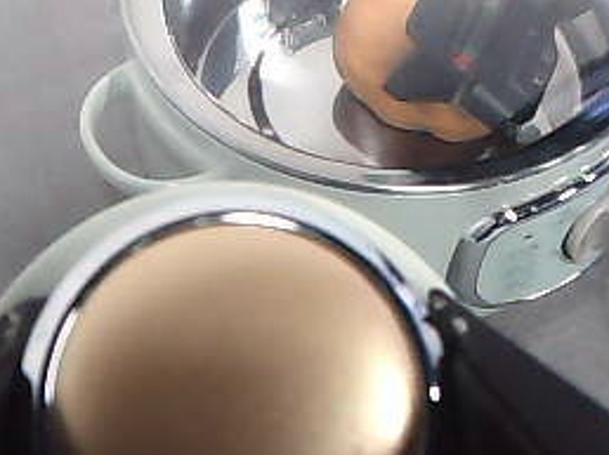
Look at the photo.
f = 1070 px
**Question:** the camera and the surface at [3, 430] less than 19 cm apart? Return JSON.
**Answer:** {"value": true}

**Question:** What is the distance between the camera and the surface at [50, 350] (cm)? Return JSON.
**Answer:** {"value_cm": 11.0}

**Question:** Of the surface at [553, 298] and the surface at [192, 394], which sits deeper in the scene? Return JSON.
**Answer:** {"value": "surface at [553, 298]"}

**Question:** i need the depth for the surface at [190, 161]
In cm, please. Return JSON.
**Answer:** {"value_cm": 42.6}

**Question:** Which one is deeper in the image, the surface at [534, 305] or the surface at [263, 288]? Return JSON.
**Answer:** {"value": "surface at [534, 305]"}

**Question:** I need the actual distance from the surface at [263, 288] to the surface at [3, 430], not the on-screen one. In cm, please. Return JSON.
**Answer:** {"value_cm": 2.9}

